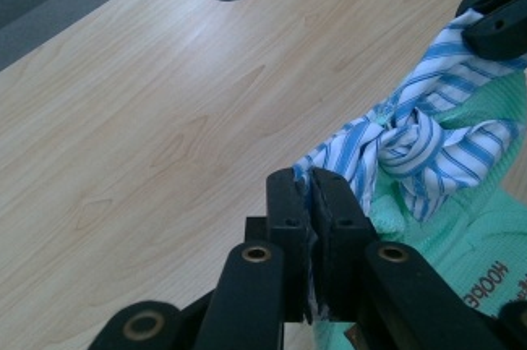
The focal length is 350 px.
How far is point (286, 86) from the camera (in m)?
0.30
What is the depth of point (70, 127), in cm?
29.1
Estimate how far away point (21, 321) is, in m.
0.22
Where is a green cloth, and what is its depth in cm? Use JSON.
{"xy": [503, 253], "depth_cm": 22.2}
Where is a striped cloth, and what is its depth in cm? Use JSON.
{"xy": [438, 159], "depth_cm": 12.0}
